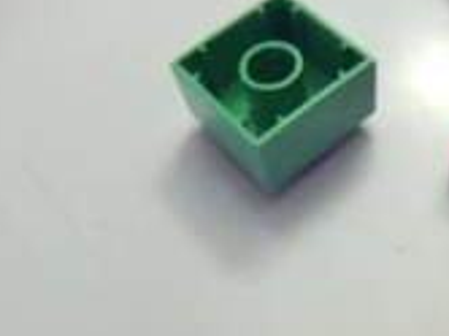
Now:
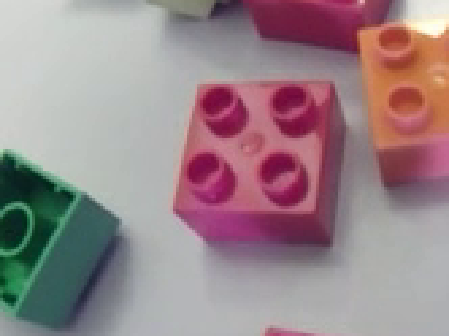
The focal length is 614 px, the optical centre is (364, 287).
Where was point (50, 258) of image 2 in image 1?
[315, 107]
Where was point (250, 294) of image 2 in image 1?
out of view
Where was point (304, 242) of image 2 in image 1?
out of view
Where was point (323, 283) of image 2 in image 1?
out of view
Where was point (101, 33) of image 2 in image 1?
out of view
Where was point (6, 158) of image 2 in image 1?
out of view
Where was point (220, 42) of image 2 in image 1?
out of view
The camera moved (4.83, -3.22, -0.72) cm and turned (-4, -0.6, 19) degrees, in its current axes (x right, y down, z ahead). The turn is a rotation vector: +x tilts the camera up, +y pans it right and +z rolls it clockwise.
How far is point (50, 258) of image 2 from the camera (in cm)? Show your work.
Match in image 1: (315, 107)
Lens distortion: too large to triangulate
Depth by eye: about 12.2 cm
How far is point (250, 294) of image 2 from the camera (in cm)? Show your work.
Match in image 1: out of view, so can't triangulate
Depth by eye: about 13.7 cm
